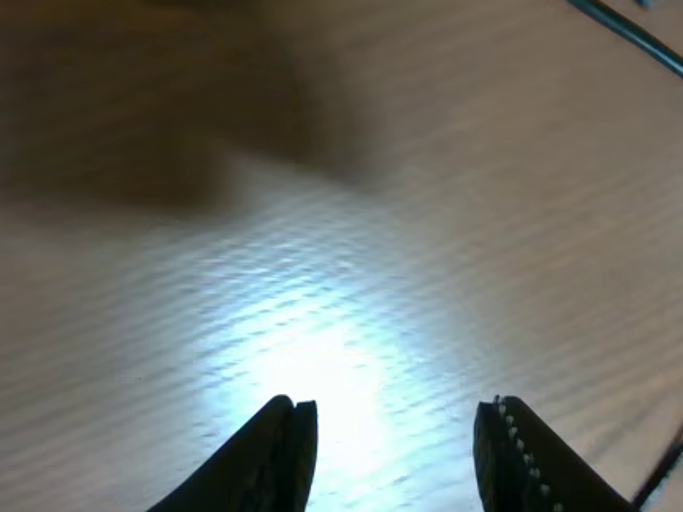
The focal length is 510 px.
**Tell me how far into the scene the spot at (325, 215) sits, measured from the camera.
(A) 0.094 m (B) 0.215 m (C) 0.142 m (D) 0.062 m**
(C) 0.142 m

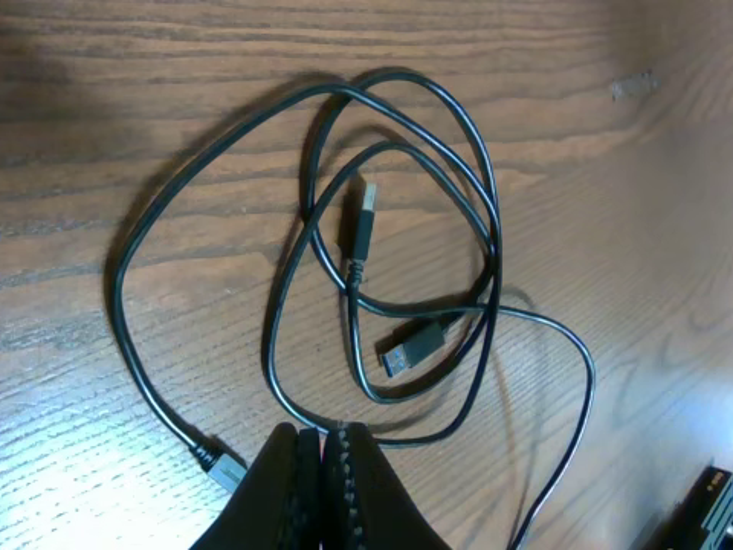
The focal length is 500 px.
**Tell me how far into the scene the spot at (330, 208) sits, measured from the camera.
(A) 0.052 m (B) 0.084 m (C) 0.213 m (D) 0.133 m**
(C) 0.213 m

